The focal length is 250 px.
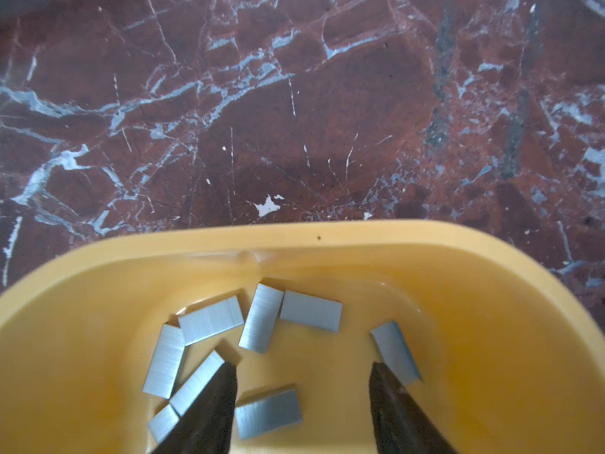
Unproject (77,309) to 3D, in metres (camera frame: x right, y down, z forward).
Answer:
(-0.065, 0.022, 0.073)

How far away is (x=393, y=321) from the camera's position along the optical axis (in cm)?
12.1

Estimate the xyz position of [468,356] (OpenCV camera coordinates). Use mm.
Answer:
(67, 49, 103)

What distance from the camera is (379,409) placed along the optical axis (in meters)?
0.082

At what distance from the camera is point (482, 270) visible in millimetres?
71

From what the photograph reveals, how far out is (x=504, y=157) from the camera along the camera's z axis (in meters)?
0.141

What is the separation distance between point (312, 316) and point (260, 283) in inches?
1.10

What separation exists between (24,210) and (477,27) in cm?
26.6

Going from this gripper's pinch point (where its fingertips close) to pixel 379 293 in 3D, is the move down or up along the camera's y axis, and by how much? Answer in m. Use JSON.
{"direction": "up", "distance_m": 0.021}

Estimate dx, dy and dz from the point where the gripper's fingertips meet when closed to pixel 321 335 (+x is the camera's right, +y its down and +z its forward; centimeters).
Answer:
(1.1, -0.3, 2.7)

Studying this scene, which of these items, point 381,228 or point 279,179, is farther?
point 279,179

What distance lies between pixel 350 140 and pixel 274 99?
1.83 inches

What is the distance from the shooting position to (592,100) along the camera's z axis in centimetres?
14.8

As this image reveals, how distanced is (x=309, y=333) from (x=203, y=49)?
15.4 centimetres

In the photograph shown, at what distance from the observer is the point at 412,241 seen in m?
0.065

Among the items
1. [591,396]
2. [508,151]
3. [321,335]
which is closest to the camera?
[591,396]

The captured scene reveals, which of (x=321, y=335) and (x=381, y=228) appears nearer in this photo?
(x=381, y=228)

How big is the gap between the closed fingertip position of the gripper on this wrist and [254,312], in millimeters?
33

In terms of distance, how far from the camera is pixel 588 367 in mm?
61

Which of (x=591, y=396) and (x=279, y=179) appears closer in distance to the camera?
(x=591, y=396)

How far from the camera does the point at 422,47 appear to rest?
0.149 meters

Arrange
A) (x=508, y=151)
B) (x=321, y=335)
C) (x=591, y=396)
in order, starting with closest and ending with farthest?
1. (x=591, y=396)
2. (x=321, y=335)
3. (x=508, y=151)

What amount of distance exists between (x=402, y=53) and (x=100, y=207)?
182mm

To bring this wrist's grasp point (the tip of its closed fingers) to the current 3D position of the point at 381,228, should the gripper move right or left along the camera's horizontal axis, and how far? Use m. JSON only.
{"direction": "right", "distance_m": 0.022}

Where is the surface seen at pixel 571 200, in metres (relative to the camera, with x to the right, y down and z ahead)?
(0.144, -0.013, 0.138)

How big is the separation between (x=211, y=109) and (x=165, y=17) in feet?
0.200

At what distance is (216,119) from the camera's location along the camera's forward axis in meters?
0.138
